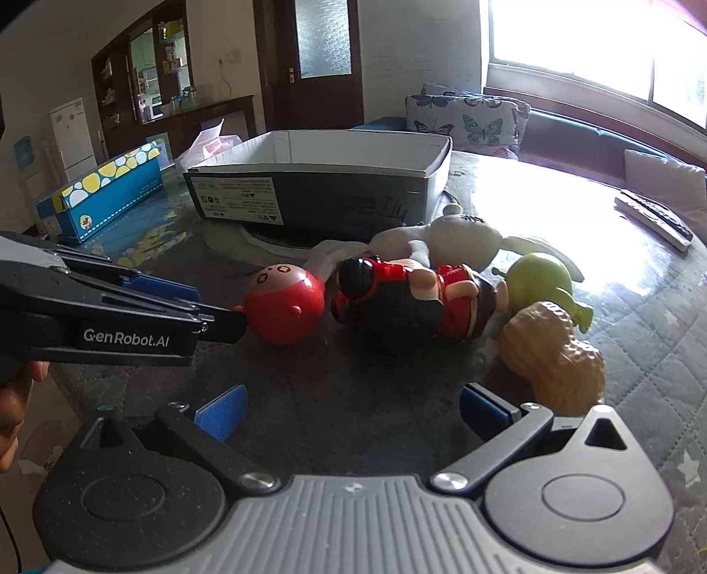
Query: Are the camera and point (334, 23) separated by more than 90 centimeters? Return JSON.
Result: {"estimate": true}
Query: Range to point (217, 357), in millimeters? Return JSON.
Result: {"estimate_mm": 197}
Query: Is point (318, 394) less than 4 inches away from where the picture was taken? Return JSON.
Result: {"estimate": false}
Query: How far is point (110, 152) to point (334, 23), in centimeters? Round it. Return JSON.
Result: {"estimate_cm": 346}
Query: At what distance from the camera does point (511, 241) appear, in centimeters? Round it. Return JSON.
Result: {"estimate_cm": 22}
